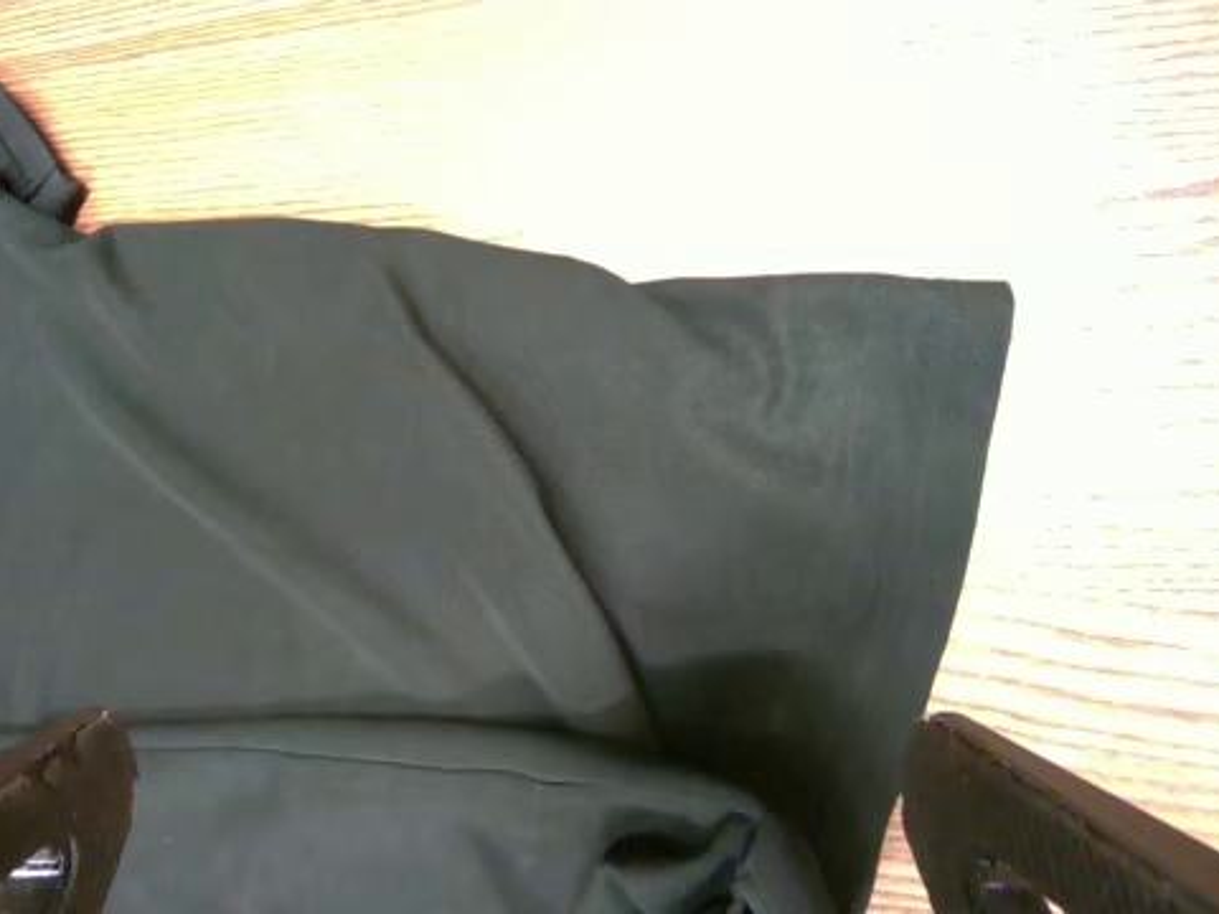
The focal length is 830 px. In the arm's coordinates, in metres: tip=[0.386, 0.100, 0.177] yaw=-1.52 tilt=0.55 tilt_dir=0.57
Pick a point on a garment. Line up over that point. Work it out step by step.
Garment: pixel (476, 529)
Spot straight below the gripper: (680, 583)
Offset right in the image ≈ -0.072 m
Offset up in the image ≈ 0.017 m
Image right, in the arm's axes = (cos(yaw), sin(yaw)) = (cos(-1.52), sin(-1.52)) = (0.051, -0.999)
Image up, in the arm's axes = (-sin(yaw), cos(yaw)) = (0.999, 0.051)
Move = offset right * image right + offset up * image up = -0.072 * (0.051, -0.999) + 0.017 * (0.999, 0.051) = (0.013, 0.073) m
Target = tip + move = (0.386, 0.100) + (0.013, 0.073) = (0.399, 0.173) m
Distance to move = sqrt(0.013^2 + 0.073^2) = 0.074 m
Already lined up (within 0.02 m)? 0.074 >= 0.02, so no
